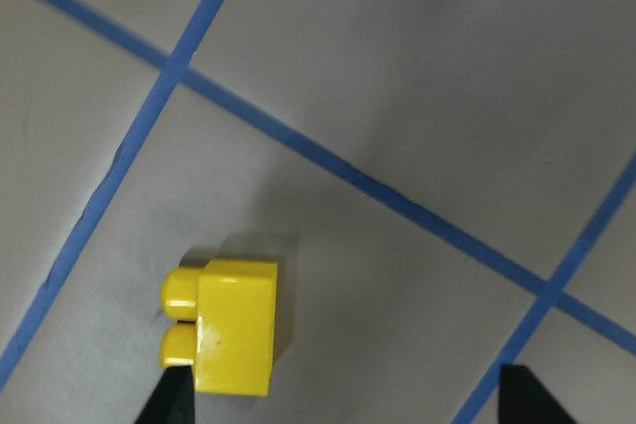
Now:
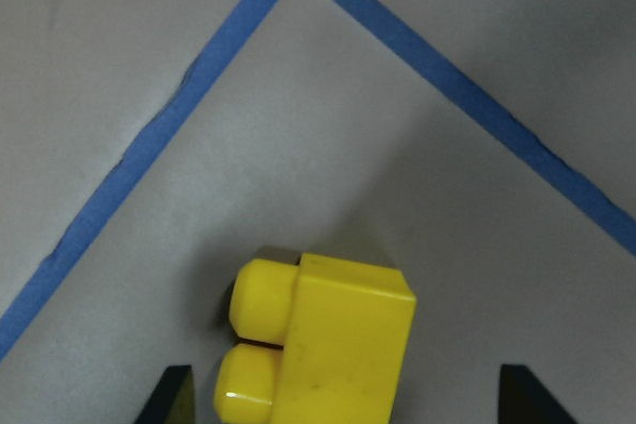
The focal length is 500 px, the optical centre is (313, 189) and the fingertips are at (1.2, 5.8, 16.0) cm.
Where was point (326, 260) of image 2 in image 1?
[222, 262]
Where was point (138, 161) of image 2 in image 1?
[94, 214]
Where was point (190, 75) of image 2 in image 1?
[119, 155]
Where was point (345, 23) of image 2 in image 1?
[215, 108]
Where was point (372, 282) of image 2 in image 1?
[247, 273]
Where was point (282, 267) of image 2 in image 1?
[191, 272]
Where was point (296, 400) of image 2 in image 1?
[208, 353]
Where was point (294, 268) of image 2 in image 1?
[198, 271]
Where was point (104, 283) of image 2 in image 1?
[83, 294]
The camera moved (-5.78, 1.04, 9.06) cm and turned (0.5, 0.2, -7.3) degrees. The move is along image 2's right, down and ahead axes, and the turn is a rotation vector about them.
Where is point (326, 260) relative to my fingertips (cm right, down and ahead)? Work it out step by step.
In image 1: (222, 262)
Lens distortion: small
With the camera's turn undone = (222, 262) rotated by (-0.5, -0.2, 7.3) degrees = (211, 254)
Disparity in x = 211 - 326 = -115 px
Pixels from centre = 211 - 313 = -102 px
Depth = (focal length * move right - pixels from centre * move ahead) / disparity = (500 * (-5.78) - (-102) * 9.06) / (-115) = (-2890 - (-924.12)) / (-115) = -1965.88 / (-115) = 17.1 cm
Right of the camera = (x - centre x) * depth / focal length = (326 - 313) * 17.1 / 500 = 0.4 cm
Down from the camera = (y - centre y) * depth / focal length = (260 - 189) * 17.1 / 500 = 2.4 cm
Offset = (right, down, depth) - fingertips = (0.4, 2.4, 17.1) - (1.2, 5.8, 16.0) = (-0.8, -3.4, 1.1) cm
Would the fingertips close on that exact spot? no
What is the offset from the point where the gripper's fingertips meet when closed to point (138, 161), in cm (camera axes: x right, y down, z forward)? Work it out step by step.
In image 1: (94, 214)
Lens distortion: small
With the camera's turn undone = (94, 214) rotated by (-0.5, -0.2, 7.3) degrees = (90, 190)
Disparity in x = 90 - 138 = -48 px
Pixels from centre = 90 - 313 = -223 px
Depth = (focal length * move right - pixels from centre * move ahead) / disparity = (500 * (-5.78) - (-223) * 9.06) / (-48) = (-2890 - (-2020.38)) / (-48) = -869.62 / (-48) = 18.1 cm
Right of the camera = (x - centre x) * depth / focal length = (138 - 313) * 18.1 / 500 = -6.3 cm
Down from the camera = (y - centre y) * depth / focal length = (161 - 189) * 18.1 / 500 = -1.0 cm
Offset = (right, down, depth) - fingertips = (-6.3, -1.0, 18.1) - (1.2, 5.8, 16.0) = (-7.5, -6.8, 2.1) cm
Would the fingertips close on that exact spot? no
